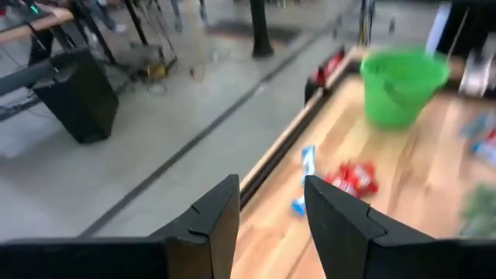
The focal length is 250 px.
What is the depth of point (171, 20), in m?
3.93
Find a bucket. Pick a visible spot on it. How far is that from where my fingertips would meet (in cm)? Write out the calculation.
Where the fingertips would meet: at (273, 186), depth: about 11.0 cm
Bucket: at (405, 74), depth: about 59.9 cm
Ahead = object depth - fingertip depth = 59.9 - 11.0 = 48.9 cm
Right of the fingertips: about 36.4 cm
Down from the fingertips: about -18.1 cm
Distance = sqrt(ahead^2 + right^2 + down^2) = sqrt(48.9^2 + 36.4^2 + (-18.1)^2) = 63.6 cm
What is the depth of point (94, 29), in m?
2.78
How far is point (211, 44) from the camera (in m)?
3.32
